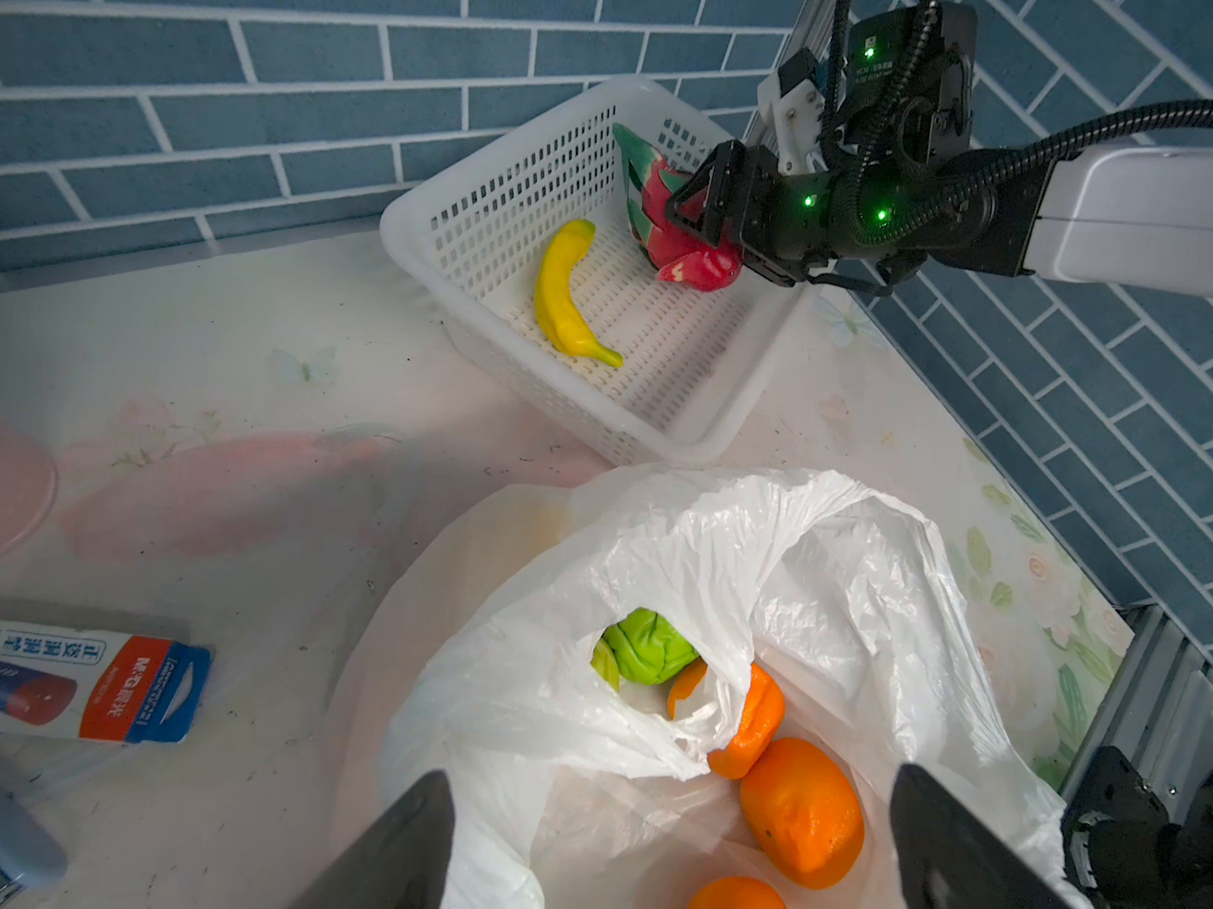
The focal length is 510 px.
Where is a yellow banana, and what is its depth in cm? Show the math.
Position in the image: (564, 298)
Opposite edges: (557, 233), (583, 356)
Apparent size = sqrt((583 - 557)^2 + (356 - 233)^2) = 126 px
True size: about 11.4 cm
Depth = focal length * true size / apparent size = 510 * 11.4 / 126 = 46.1 cm
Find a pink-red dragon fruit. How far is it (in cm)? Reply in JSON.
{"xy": [671, 236], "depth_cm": 41.2}
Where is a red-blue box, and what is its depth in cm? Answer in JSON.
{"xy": [117, 691], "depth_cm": 25.8}
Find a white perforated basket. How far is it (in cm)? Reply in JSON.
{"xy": [465, 211], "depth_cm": 37.8}
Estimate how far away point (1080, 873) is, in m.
0.398
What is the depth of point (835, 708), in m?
0.293
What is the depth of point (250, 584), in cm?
31.0
